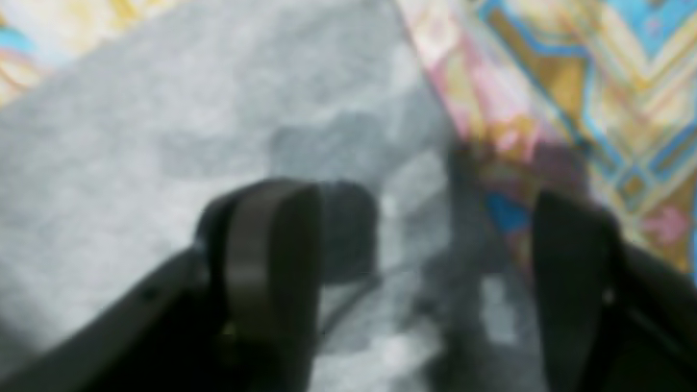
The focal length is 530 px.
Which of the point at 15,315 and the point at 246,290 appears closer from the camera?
the point at 246,290

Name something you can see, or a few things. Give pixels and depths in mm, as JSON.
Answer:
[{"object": "T-shirt", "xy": [120, 145], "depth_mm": 158}]

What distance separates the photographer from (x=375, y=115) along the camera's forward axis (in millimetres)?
150

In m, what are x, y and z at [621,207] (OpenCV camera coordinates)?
(0.081, 0.003, 0.148)

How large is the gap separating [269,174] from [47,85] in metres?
0.06

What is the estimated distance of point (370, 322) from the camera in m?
0.16

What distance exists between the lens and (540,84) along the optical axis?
147 mm

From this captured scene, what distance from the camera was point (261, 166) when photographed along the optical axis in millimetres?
155

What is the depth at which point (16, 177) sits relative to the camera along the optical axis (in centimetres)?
16.0

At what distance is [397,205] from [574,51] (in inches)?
2.61

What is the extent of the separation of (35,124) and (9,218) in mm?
27

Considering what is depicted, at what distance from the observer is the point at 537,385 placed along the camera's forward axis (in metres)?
0.15

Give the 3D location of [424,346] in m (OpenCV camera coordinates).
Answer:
(0.024, 0.046, 0.155)

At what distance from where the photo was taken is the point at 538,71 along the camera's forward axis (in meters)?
0.15

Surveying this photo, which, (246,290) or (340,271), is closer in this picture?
(246,290)

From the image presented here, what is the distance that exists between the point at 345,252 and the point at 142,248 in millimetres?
58

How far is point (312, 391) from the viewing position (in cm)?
15.8

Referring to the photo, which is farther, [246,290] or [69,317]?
[69,317]
